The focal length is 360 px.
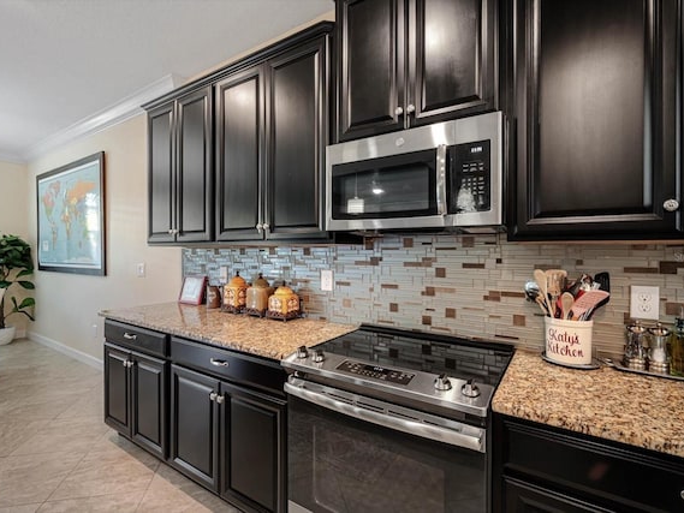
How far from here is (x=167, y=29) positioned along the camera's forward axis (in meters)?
2.25

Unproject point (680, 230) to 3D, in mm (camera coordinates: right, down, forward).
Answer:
(938, -73, 1018)

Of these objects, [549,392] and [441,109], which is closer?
[549,392]

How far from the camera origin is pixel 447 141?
132 cm

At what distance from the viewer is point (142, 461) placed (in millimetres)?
2234

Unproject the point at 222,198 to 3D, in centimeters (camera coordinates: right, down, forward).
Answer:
(-72, -35, 217)

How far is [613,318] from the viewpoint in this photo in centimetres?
138

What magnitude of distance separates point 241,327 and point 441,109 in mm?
1418

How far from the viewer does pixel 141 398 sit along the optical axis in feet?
6.94

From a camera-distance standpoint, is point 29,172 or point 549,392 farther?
point 29,172

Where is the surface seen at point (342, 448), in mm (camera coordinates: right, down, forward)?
(-1, 681, 1279)

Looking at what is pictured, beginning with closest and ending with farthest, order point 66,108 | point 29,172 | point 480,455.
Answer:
point 480,455
point 66,108
point 29,172

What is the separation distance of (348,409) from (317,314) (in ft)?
3.18

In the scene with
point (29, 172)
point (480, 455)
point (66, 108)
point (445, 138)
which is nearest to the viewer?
point (480, 455)

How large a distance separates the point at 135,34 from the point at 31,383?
11.3ft

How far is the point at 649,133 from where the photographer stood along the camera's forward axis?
3.44ft

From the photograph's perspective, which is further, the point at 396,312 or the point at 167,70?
the point at 167,70

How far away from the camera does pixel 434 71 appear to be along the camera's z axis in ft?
4.53

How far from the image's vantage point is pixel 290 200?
185 cm

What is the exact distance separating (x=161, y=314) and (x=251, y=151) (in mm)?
1204

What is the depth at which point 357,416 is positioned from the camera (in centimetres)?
121

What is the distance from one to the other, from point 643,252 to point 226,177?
2.01 m

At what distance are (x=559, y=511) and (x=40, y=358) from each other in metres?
5.48
